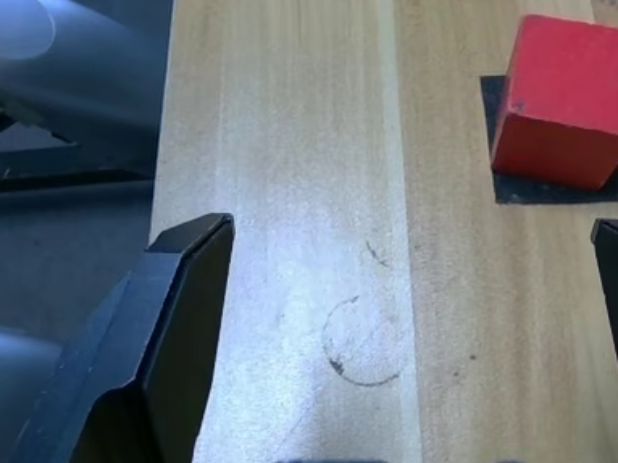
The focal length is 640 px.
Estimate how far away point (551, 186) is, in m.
0.232
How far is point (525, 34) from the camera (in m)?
0.213
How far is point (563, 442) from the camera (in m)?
0.196
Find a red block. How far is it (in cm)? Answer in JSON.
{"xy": [568, 115], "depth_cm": 20.1}
